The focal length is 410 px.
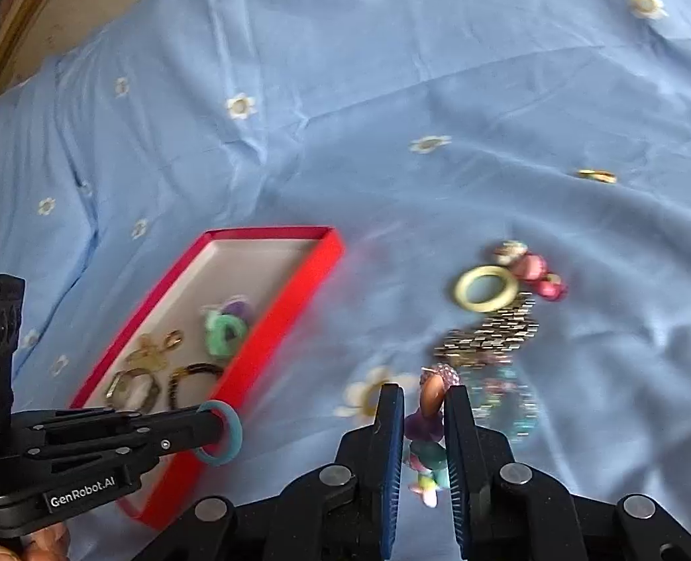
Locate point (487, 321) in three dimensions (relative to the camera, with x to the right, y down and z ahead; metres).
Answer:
(0.087, 0.025, 0.238)

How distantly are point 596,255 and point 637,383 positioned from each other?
0.093m

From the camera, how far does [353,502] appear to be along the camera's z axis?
0.076m

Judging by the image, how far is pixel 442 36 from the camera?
18.07 inches

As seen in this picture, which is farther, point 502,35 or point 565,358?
point 502,35

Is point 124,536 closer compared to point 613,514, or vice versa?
point 613,514

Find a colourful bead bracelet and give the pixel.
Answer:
[428,455]

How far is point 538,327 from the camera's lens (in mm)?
216

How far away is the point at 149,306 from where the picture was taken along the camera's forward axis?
431 millimetres

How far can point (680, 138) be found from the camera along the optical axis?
270 mm

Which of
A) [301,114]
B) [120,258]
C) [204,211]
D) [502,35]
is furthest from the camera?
[120,258]

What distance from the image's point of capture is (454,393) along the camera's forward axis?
111 mm

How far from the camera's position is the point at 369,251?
350 millimetres

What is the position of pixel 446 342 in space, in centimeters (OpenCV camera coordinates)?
(6.2, 3.8, 24.4)

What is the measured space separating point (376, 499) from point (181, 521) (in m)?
0.041

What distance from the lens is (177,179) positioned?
68.4cm

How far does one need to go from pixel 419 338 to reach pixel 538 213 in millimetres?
130

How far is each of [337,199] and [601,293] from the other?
11.11 inches
